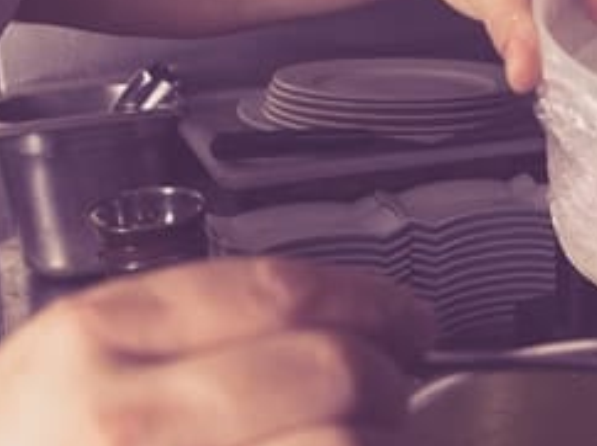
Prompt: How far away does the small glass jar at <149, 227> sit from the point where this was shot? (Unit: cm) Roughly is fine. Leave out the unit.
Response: 104

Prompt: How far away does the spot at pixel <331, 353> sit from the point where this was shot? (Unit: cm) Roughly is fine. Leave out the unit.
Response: 61

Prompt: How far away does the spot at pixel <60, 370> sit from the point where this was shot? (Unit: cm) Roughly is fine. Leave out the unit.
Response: 59

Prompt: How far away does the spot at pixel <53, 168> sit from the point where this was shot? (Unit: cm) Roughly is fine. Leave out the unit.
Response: 116

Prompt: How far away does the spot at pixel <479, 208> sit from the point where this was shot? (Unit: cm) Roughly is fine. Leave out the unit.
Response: 108

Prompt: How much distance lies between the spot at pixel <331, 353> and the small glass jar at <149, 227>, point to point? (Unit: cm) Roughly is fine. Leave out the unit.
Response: 46

